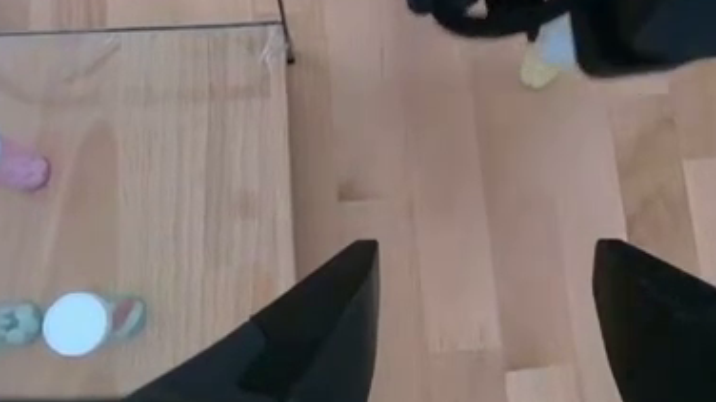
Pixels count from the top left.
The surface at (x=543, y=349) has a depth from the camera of 0.390 meters.
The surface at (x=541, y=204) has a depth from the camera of 0.401 meters.
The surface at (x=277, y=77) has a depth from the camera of 0.364 meters.
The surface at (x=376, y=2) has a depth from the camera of 0.417 meters.
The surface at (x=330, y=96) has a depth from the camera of 0.409 meters.
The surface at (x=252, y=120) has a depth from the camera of 0.361 meters.
